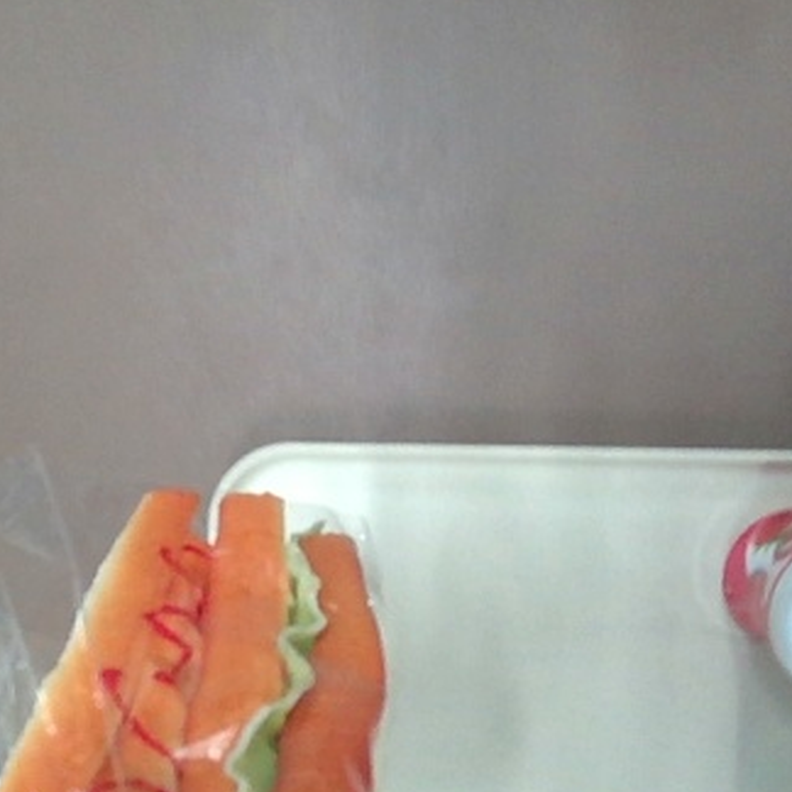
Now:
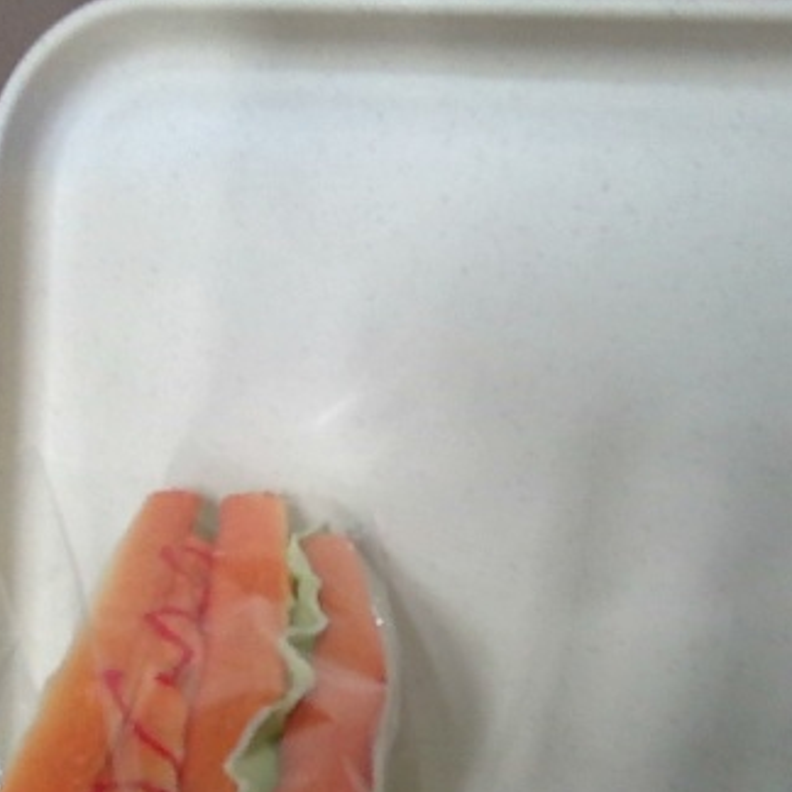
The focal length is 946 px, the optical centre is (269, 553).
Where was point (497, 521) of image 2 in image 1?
[474, 666]
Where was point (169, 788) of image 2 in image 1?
moved
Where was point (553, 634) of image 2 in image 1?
[506, 715]
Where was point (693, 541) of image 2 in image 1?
[563, 667]
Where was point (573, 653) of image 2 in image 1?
[517, 723]
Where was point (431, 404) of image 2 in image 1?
[437, 616]
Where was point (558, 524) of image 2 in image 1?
[502, 665]
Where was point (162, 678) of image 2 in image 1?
moved
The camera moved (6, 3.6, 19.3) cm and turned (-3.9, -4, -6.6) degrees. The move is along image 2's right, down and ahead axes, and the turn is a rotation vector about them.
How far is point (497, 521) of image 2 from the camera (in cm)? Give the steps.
Same point in image 1: (474, 666)
Lens distortion: small
With the camera's turn undone = (474, 666) rotated by (3.9, 4, 6.6) degrees = (532, 629)
Parallax in y = 629 − 521 = 108 px
Pixels from centre = 629 − 553 = 76 px
Depth = (focal length × move down − pixels from centre × move ahead) / parallax = (946 × 3.6 − 76 × 19.3) / 108 = (3405.6 − 1466.8) / 108 = 1938.8 / 108 = 18.0 cm
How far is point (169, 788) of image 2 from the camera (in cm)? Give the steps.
Same point in image 1: it moved, so can't triangulate
Depth ≈ 11.4 cm
